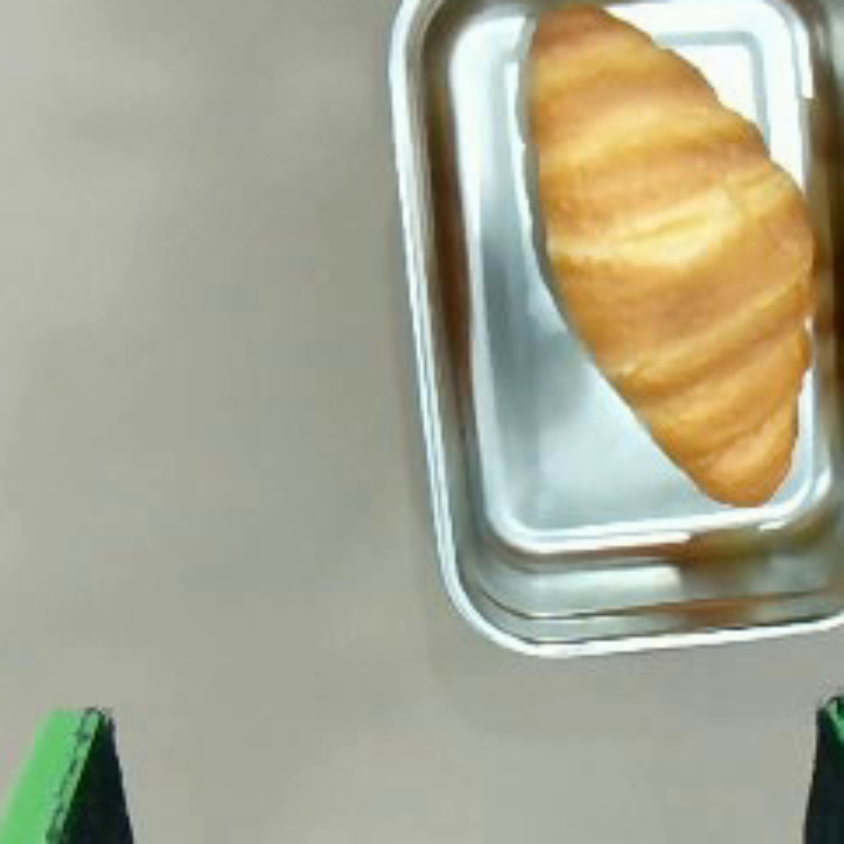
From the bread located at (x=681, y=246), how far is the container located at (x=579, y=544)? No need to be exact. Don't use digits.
Eleven centimetres
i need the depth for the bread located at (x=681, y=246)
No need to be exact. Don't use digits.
Thirty-one centimetres
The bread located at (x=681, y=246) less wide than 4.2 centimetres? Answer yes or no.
No
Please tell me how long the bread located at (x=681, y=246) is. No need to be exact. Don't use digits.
Thirteen centimetres
